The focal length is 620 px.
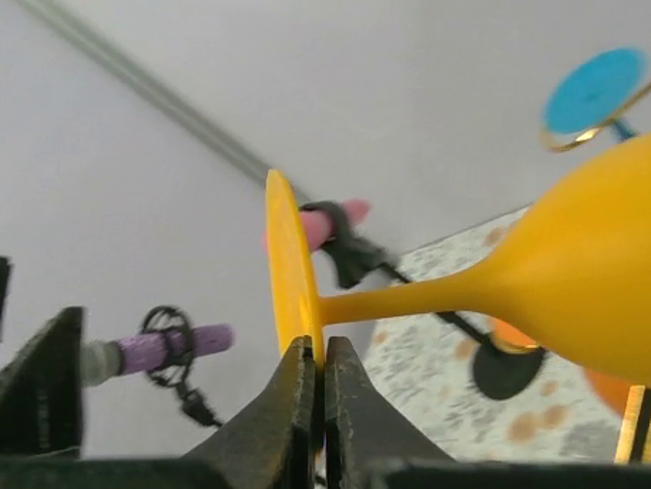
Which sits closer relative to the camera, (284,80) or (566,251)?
(566,251)

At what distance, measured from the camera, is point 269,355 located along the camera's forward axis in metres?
1.010

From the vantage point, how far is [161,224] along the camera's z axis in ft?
3.177

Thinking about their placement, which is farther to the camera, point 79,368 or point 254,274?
point 254,274

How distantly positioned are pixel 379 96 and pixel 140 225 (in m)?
0.410

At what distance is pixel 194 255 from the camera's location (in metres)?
0.984

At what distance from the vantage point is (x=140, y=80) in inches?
39.14

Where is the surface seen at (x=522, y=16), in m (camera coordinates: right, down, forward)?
(0.218, -0.252, 0.695)

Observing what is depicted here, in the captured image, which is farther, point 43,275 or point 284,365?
point 43,275

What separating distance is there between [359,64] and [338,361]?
2.482ft

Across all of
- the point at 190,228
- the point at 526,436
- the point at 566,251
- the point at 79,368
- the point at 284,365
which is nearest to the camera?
the point at 284,365

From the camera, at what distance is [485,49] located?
74.5 cm

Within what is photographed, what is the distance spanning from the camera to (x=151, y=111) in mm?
1013

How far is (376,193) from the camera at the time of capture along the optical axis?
104.0cm

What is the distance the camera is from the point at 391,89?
0.844 m

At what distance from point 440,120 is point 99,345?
532 millimetres

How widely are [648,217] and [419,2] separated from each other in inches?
25.52

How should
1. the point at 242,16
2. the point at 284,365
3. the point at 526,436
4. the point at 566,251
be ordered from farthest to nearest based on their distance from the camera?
the point at 242,16
the point at 526,436
the point at 566,251
the point at 284,365

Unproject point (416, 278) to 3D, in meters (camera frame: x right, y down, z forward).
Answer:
(0.158, 0.061, 1.072)

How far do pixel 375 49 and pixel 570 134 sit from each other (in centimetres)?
42.4

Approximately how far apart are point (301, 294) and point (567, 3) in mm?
640

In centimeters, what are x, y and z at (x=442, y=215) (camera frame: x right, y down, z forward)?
(19.3, -4.6, 102.7)

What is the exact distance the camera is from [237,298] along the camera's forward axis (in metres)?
1.005
